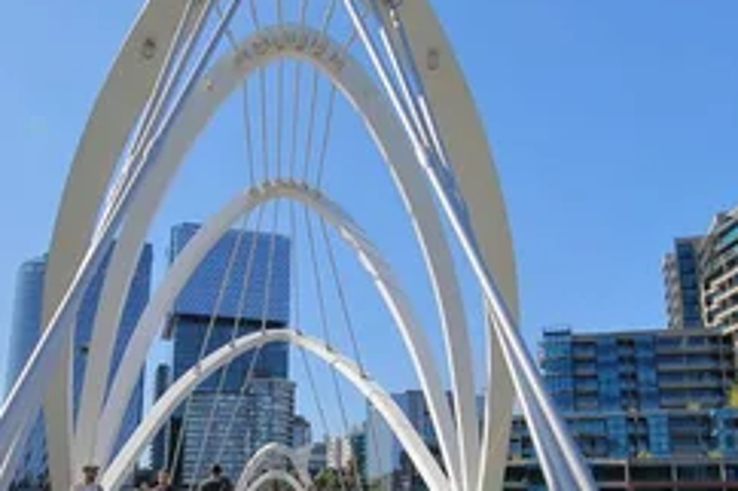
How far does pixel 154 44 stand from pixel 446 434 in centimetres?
1541

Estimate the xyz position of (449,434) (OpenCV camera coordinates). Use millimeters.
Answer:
(2607, 6348, 26305)

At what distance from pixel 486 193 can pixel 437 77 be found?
3136mm

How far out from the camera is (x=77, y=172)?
60.1 feet

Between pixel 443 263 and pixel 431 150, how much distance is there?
1533 centimetres

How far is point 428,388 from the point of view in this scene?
2903 cm

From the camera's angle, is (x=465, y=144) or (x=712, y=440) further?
(x=712, y=440)

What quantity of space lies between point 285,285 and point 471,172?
5750 cm

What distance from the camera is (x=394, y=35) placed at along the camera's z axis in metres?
13.7

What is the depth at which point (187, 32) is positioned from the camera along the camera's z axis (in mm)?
13560

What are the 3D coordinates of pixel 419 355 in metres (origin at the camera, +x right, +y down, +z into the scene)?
(1.77, 4.17, 29.72)

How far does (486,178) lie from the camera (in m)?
21.0

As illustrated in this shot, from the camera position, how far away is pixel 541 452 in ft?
19.1

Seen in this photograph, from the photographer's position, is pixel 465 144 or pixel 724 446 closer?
pixel 465 144

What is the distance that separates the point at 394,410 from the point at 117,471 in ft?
43.4

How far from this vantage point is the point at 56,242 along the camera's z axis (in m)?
17.8

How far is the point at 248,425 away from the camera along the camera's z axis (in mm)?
72017

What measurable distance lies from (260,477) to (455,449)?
134 feet

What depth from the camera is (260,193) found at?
3210 centimetres

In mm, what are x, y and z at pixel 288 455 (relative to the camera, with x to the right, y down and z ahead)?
(-6688, 17137, 62907)
